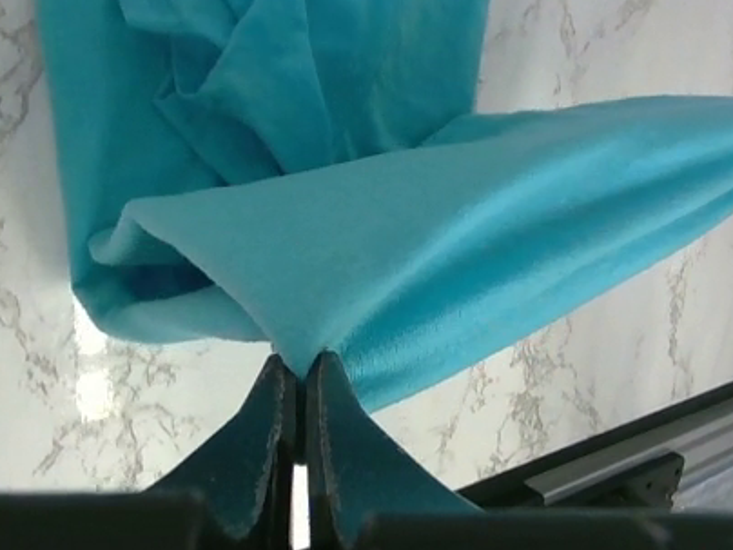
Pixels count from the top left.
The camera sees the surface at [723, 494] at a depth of 72 cm.
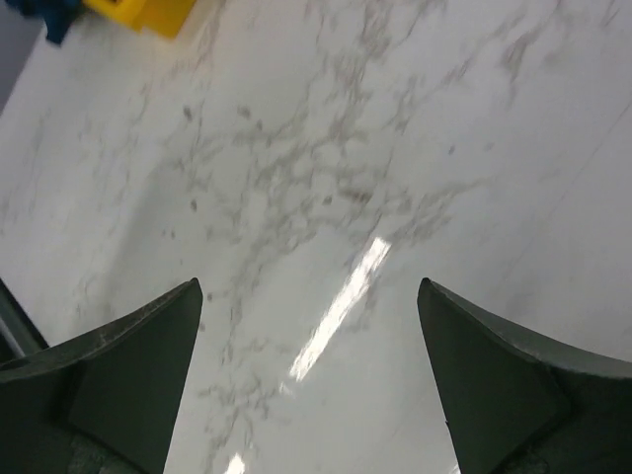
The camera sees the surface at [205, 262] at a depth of 33 cm.
